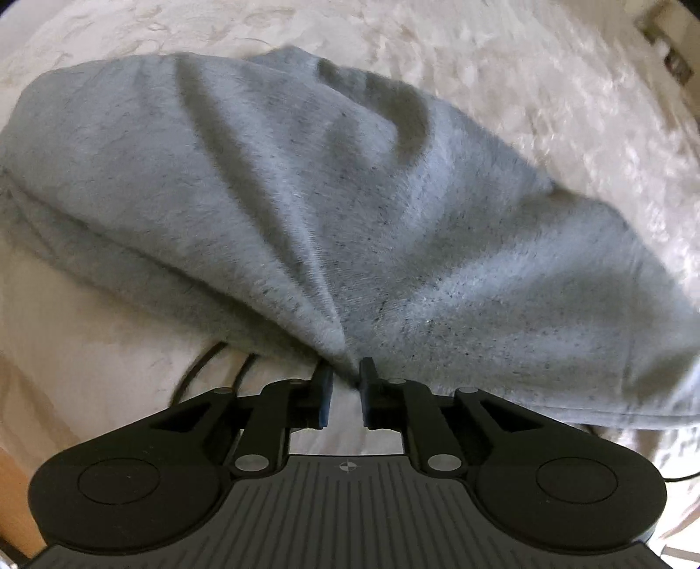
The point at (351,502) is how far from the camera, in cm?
around 5.2 cm
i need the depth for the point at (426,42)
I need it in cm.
around 26.8 cm
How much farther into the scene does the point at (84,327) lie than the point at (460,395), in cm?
around 6.5 cm
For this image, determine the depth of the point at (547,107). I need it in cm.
around 27.1 cm
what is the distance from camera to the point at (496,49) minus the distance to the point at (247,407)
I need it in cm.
around 20.1 cm
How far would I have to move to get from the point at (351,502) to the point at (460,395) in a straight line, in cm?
around 5.2 cm
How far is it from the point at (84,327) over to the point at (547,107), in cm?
around 47.6 cm
